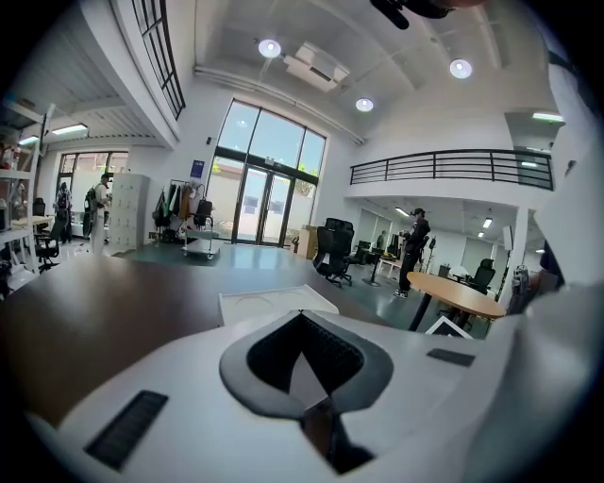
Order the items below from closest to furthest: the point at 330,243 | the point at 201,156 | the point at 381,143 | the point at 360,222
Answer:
the point at 330,243 < the point at 201,156 < the point at 381,143 < the point at 360,222

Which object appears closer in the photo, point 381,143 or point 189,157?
point 189,157

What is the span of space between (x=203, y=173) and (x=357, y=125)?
621.7cm

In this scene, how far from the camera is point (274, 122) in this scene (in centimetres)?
398.4

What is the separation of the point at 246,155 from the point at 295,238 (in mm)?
3162

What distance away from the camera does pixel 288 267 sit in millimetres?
3229

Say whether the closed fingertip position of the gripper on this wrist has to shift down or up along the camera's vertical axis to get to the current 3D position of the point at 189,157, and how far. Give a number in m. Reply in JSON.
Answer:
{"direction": "up", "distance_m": 2.272}

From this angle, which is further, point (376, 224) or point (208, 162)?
point (376, 224)

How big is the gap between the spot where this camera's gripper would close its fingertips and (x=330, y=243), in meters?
2.023

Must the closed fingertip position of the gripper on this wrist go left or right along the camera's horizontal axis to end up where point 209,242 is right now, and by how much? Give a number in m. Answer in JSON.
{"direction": "left", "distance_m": 2.221}

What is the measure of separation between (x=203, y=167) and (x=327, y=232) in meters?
3.665

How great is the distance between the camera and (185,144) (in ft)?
8.818

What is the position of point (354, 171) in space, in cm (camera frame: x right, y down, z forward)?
(225.1, -296.6, 543.9)

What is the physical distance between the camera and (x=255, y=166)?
4081 millimetres

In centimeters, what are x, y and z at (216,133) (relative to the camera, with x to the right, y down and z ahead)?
(-232.9, -299.0, 303.0)

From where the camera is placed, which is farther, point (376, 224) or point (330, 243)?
point (376, 224)

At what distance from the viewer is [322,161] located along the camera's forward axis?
16.648ft

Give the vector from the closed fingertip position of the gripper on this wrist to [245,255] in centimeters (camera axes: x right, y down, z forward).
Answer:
(-140.3, 29.8, 334.9)

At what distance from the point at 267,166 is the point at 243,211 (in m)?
1.682

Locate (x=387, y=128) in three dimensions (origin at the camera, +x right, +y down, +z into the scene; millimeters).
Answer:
(3193, -4173, 3957)

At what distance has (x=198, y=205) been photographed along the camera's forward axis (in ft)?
10.050

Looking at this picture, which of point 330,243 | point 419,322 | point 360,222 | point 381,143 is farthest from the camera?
point 360,222

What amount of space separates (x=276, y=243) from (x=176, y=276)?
15.277 ft

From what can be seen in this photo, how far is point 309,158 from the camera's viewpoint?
16.131 feet

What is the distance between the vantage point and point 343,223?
2.070 m

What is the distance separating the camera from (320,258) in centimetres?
217.8

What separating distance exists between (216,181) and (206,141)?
118.8 cm
